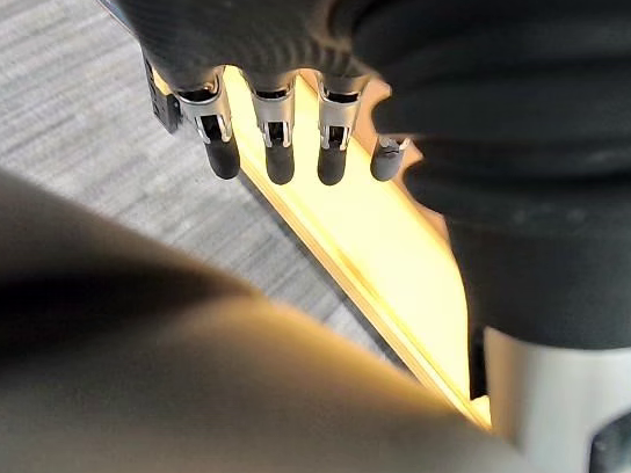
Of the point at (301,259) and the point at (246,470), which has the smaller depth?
the point at (246,470)
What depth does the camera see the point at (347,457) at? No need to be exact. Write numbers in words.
seven centimetres
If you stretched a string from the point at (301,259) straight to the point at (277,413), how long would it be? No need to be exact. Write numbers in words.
fifty-seven centimetres
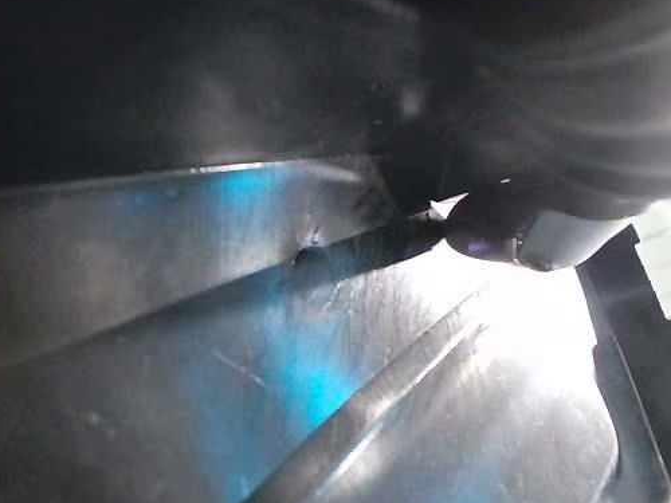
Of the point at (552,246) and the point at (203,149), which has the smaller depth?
the point at (203,149)
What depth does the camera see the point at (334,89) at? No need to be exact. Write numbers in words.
six centimetres
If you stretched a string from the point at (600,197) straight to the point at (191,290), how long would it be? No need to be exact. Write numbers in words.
seven centimetres
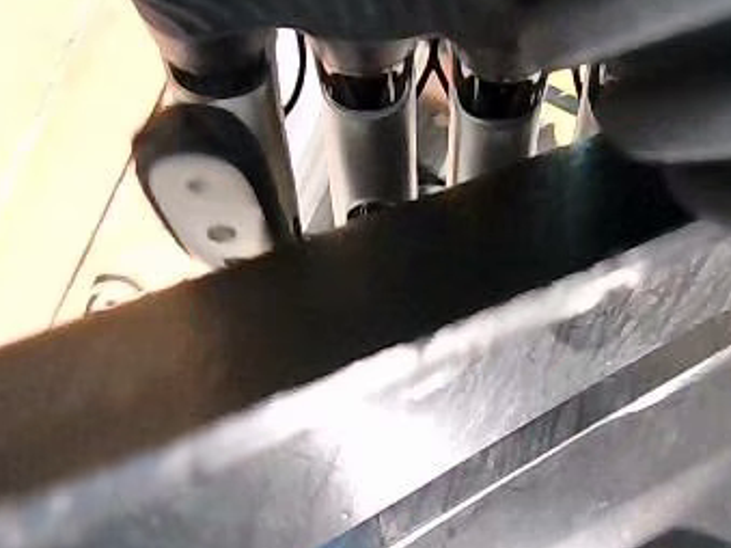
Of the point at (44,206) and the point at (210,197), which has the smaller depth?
the point at (210,197)
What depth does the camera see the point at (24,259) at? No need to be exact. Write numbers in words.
forty-four centimetres
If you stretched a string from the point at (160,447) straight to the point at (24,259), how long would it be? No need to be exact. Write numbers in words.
forty-three centimetres
